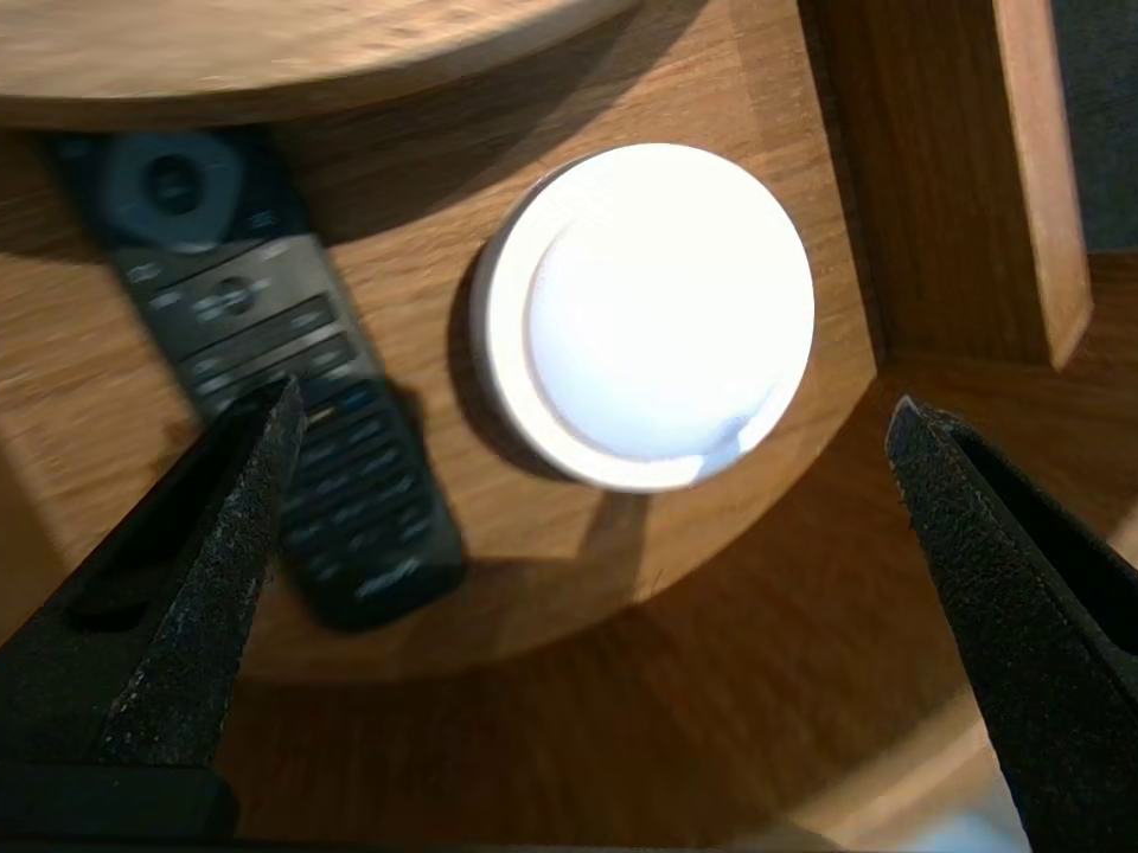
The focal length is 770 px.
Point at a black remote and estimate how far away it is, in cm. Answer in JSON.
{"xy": [191, 209], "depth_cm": 19.1}
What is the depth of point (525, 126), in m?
0.224
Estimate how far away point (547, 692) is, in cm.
21.7
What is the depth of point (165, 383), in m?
0.210
